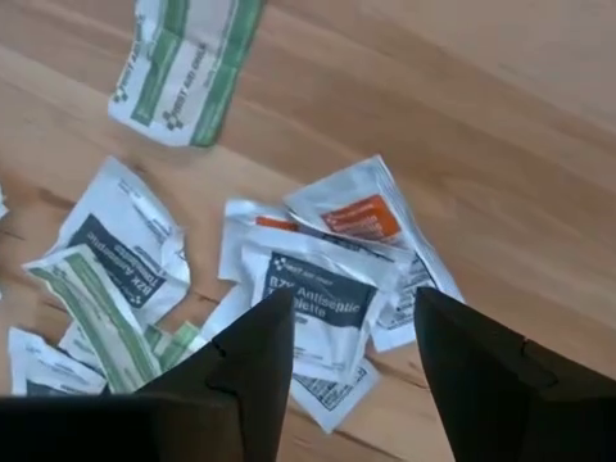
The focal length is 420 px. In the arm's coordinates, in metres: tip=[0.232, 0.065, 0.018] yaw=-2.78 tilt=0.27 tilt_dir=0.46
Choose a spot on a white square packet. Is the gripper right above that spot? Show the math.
White square packet: pixel (343, 281)
Where the gripper would land: (377, 258)
Gap right in the image ≈ -0.011 m
Gap up in the image ≈ -0.010 m
Image right, in the arm's axes = (cos(yaw), sin(yaw)) = (cos(-2.78), sin(-2.78)) = (-0.935, -0.354)
Image up, in the arm's axes = (-sin(yaw), cos(yaw)) = (0.354, -0.935)
Move = gap right * image right + gap up * image up = -0.011 * (-0.935, -0.354) + (-0.010) * (0.354, -0.935) = (0.007, 0.013) m
New position = tip + move = (0.232, 0.065) + (0.007, 0.013) = (0.239, 0.078) m
Distance to move = sqrt(0.007^2 + 0.013^2) = 0.015 m
Lined up (within 0.02 m)? 0.015 < 0.02, so yes
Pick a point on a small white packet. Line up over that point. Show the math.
Small white packet: pixel (326, 398)
Where the gripper would land: (377, 258)
Gap right in the image ≈ -0.016 m
Gap up in the image ≈ -0.061 m
Image right, in the arm's axes = (cos(yaw), sin(yaw)) = (cos(-2.78), sin(-2.78)) = (-0.935, -0.354)
Image up, in the arm's axes = (-sin(yaw), cos(yaw)) = (0.354, -0.935)
Move = gap right * image right + gap up * image up = -0.016 * (-0.935, -0.354) + (-0.061) * (0.354, -0.935) = (-0.007, 0.063) m
New position = tip + move = (0.232, 0.065) + (-0.007, 0.063) = (0.225, 0.128) m
Distance to move = sqrt((-0.007)^2 + 0.063^2) = 0.063 m
Lined up before moving (within 0.02 m)? 0.063 >= 0.02, so no
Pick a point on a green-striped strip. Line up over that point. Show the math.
Green-striped strip: pixel (172, 31)
Where the gripper would land: (377, 258)
Gap right in the image ≈ -0.065 m
Gap up in the image ≈ 0.066 m
Image right, in the arm's axes = (cos(yaw), sin(yaw)) = (cos(-2.78), sin(-2.78)) = (-0.935, -0.354)
Image up, in the arm's axes = (-sin(yaw), cos(yaw)) = (0.354, -0.935)
Move = gap right * image right + gap up * image up = -0.065 * (-0.935, -0.354) + 0.066 * (0.354, -0.935) = (0.084, -0.039) m
New position = tip + move = (0.232, 0.065) + (0.084, -0.039) = (0.316, 0.026) m
Distance to move = sqrt(0.084^2 + (-0.039)^2) = 0.093 m
Lined up before moving (within 0.02 m)? 0.093 >= 0.02, so no
